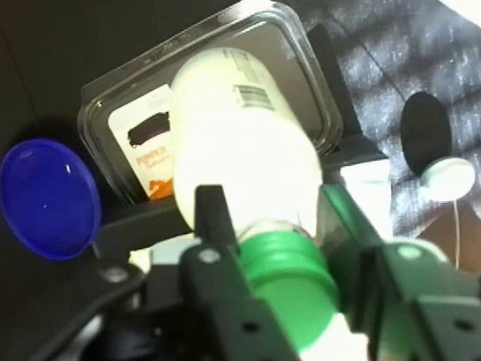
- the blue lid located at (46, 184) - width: 73 mm.
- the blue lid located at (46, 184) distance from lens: 472 mm.
